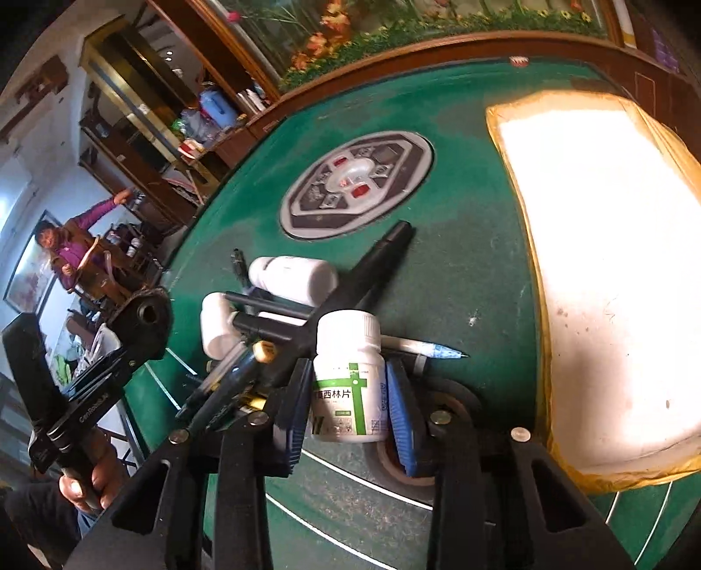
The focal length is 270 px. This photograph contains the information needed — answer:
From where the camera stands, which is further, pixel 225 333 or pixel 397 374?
pixel 225 333

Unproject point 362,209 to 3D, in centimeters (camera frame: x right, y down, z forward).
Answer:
(1.3, -7.9, 24.2)

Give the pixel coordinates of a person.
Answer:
(75, 250)

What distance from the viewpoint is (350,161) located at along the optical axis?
309mm

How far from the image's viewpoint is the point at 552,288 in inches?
4.89

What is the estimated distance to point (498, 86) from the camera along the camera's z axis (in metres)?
0.272

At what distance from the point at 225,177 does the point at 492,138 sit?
57.3cm

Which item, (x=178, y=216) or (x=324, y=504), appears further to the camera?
(x=178, y=216)

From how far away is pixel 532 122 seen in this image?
17.2cm

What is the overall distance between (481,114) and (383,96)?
0.249m

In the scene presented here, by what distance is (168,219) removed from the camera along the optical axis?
124.88 inches

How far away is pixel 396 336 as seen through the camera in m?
0.163

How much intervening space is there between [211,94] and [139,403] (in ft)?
6.067

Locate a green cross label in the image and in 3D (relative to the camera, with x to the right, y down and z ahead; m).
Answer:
(356, 398), at (0.003, 0.040, 0.098)

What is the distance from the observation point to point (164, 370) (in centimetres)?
27.8

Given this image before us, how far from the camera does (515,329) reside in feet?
0.424

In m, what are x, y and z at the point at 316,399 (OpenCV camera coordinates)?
(-0.013, 0.042, 0.102)

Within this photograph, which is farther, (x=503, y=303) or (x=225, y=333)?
(x=225, y=333)

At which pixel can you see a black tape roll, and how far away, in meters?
[451, 395], 0.116 meters

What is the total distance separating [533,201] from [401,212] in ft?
0.364
